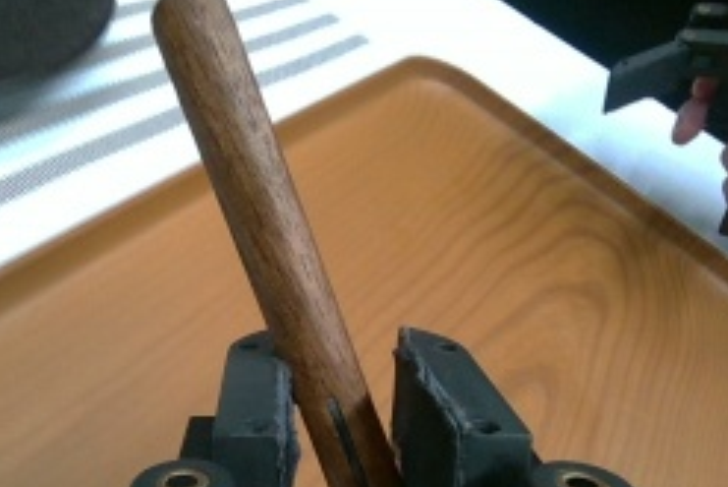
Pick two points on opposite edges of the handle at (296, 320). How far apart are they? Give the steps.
Actual size ≈ 1.0 cm
Endpoints: (272, 330), (338, 305)
Apparent size = √((338 − 272)² + (330 − 305)²) = 71 px
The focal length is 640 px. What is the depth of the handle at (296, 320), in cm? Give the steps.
Distance = focal length × actual size / apparent size = 640 × 1.0 / 71 = 9.0 cm
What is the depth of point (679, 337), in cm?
29.2
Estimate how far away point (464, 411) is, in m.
0.080
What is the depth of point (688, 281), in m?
0.327
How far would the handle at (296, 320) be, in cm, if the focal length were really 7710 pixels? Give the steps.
Distance = focal length × actual size / apparent size = 7710 × 1.0 / 71 = 108.6 cm
